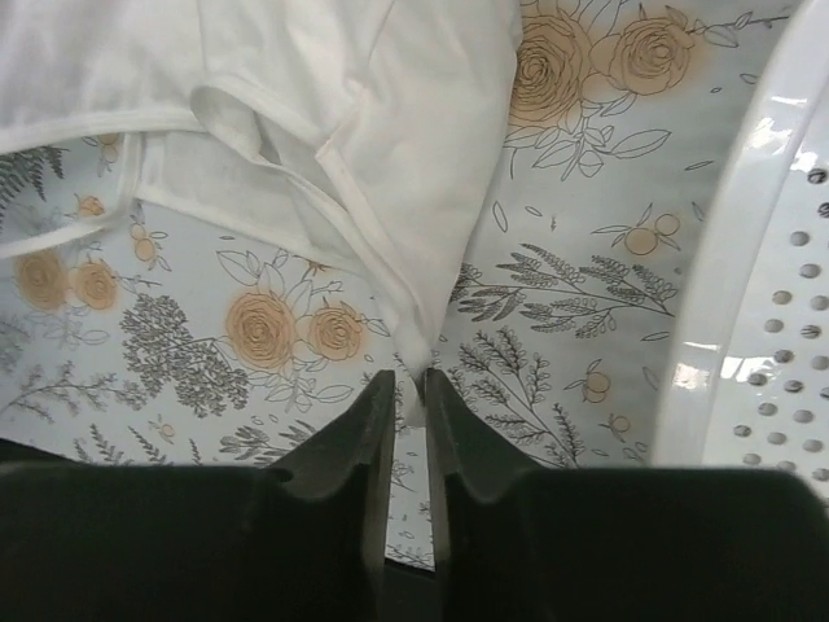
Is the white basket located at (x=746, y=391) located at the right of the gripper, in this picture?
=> yep
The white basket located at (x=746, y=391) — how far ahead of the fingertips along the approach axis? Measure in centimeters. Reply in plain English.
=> The forward distance from the fingertips along the approach axis to the white basket located at (x=746, y=391) is 2.1 centimeters.
